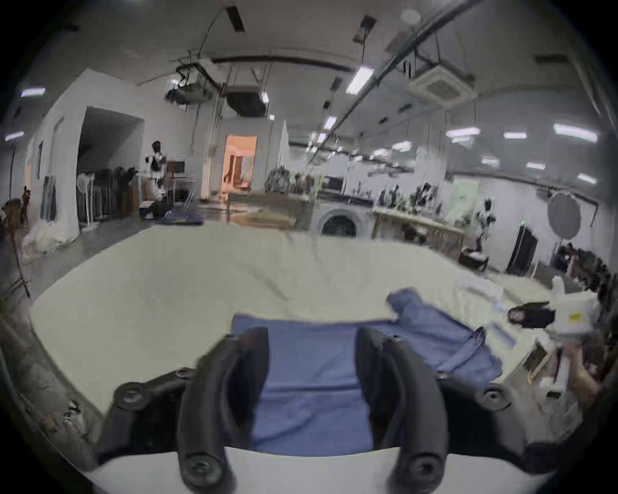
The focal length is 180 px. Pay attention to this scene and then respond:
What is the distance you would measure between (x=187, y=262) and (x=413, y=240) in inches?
189.30

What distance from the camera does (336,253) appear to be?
89.0 centimetres

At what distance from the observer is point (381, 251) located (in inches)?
40.79

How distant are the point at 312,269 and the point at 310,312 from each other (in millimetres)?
248

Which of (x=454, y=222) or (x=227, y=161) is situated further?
(x=227, y=161)

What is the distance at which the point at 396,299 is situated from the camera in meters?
0.543

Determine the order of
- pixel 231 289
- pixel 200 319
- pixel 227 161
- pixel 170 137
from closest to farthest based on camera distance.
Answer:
pixel 200 319
pixel 231 289
pixel 170 137
pixel 227 161

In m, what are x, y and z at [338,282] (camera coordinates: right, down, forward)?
(0.100, 0.123, 0.624)

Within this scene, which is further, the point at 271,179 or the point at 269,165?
the point at 269,165

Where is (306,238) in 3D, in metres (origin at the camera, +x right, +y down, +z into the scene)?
(-0.016, -0.055, 1.070)

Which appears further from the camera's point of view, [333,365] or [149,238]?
[149,238]

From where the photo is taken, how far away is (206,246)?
69.9 cm

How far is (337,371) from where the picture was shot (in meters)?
0.301

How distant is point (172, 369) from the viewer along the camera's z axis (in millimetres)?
218

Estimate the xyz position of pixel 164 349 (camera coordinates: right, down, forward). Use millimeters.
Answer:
(-280, 198, 246)

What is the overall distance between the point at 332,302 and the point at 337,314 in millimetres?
52

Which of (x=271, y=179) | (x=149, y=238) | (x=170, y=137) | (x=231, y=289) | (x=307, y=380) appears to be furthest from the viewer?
(x=170, y=137)

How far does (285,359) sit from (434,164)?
7811 mm

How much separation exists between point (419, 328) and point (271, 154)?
6623 mm

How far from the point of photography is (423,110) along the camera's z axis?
5182mm

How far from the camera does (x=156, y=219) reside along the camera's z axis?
2.737 metres

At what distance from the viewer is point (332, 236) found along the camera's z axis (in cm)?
117.9

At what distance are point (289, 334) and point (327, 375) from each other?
124 millimetres
